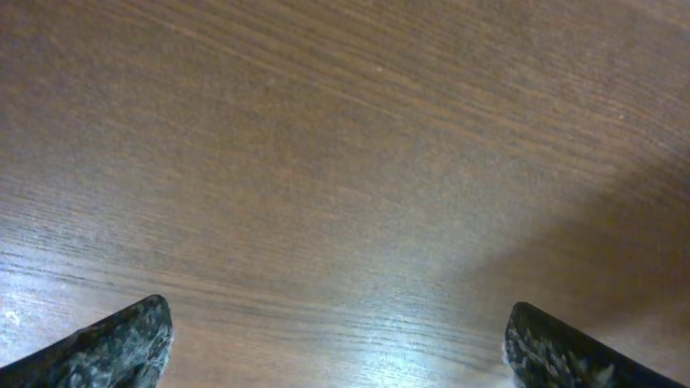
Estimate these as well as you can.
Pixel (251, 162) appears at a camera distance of 8.3 inches.
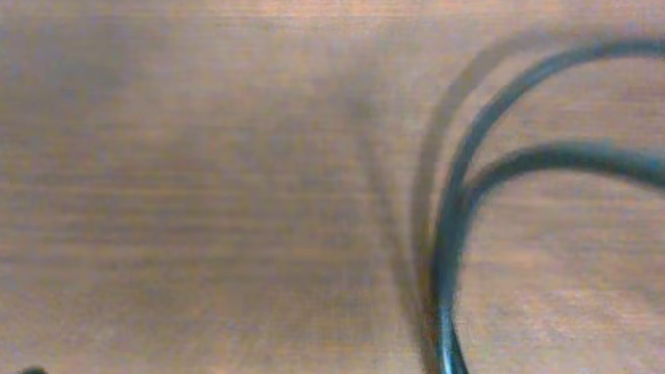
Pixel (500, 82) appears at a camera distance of 8.1 inches.
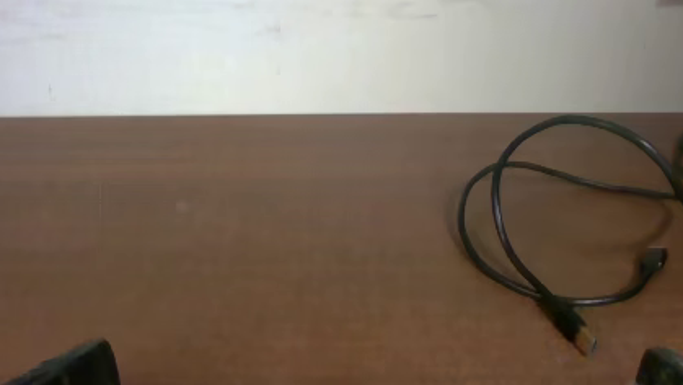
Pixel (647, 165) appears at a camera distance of 19.3 inches.
